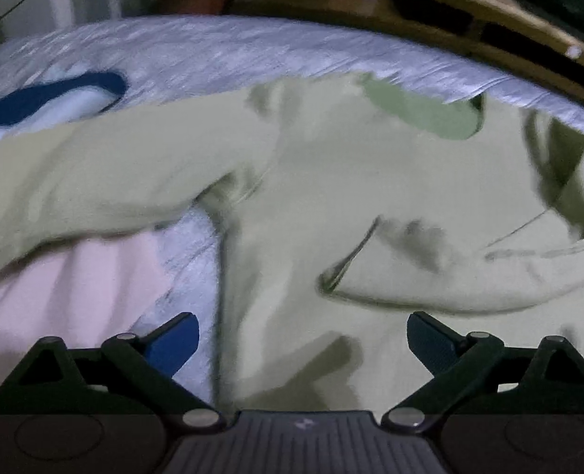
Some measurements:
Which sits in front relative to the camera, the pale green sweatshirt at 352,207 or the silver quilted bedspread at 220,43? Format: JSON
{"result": "pale green sweatshirt"}
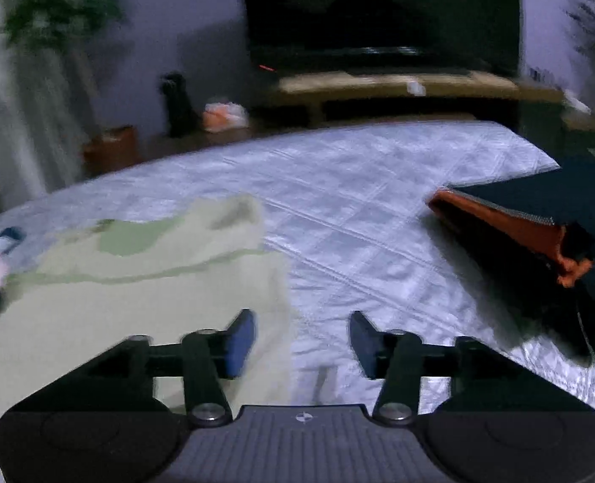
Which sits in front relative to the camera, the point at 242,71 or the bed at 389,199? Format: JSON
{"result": "bed at 389,199"}
